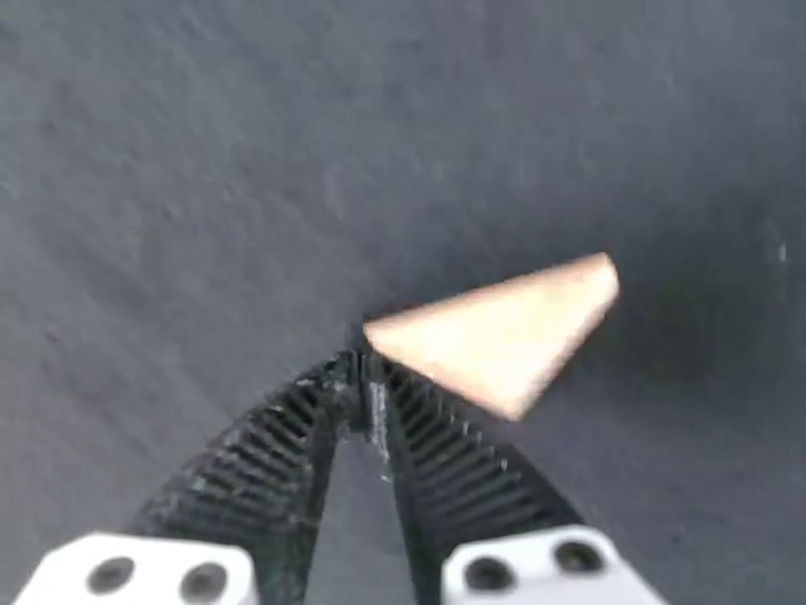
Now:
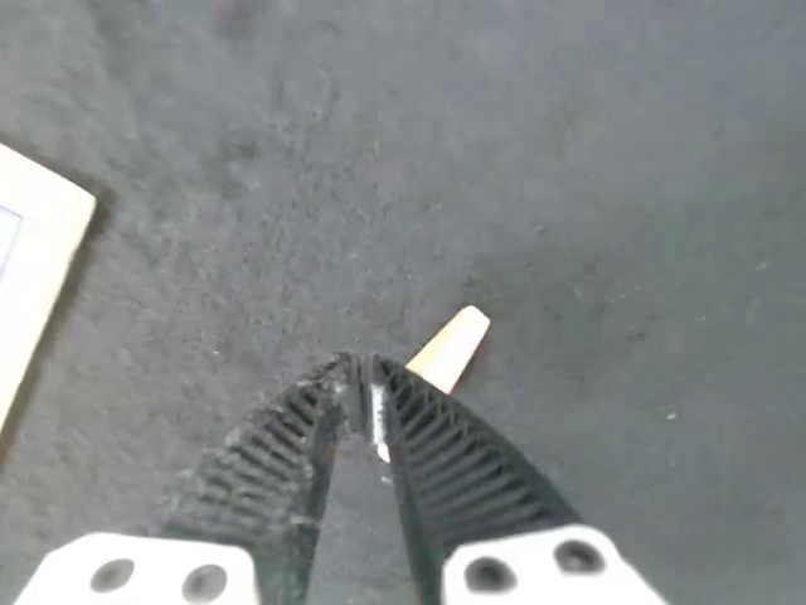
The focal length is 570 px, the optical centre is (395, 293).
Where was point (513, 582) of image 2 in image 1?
on the gripper
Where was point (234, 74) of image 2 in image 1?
out of view
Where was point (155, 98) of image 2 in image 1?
out of view
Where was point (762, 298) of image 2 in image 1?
out of view
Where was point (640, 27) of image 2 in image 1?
out of view
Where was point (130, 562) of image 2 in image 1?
on the gripper
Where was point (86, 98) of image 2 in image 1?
out of view
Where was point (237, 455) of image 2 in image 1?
on the gripper
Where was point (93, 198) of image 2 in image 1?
out of view
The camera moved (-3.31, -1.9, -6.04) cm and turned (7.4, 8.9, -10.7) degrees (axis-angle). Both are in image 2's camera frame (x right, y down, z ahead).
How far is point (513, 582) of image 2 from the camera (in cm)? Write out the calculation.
Same point in image 1: it moves with the camera, so can't triangulate
Depth by eye ≈ 7.3 cm
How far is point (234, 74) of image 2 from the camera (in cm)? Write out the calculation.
Same point in image 1: out of view, so can't triangulate
Depth by eye ≈ 13.8 cm
